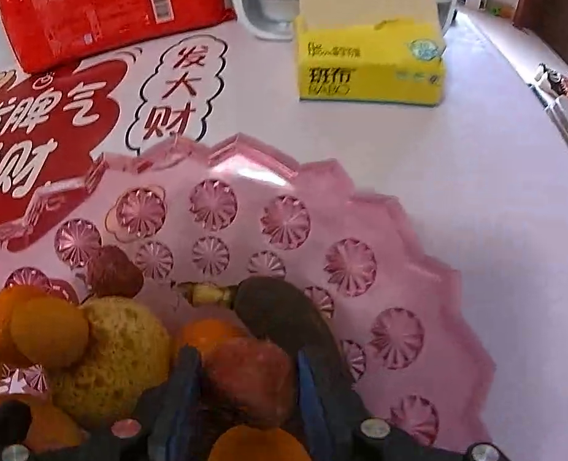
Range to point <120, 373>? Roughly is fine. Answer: Around 14 cm
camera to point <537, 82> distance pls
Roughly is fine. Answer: Around 166 cm
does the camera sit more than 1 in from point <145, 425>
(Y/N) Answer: Y
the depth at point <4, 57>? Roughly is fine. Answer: Around 42 cm
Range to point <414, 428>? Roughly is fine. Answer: Around 14 cm
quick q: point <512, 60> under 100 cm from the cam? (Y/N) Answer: N
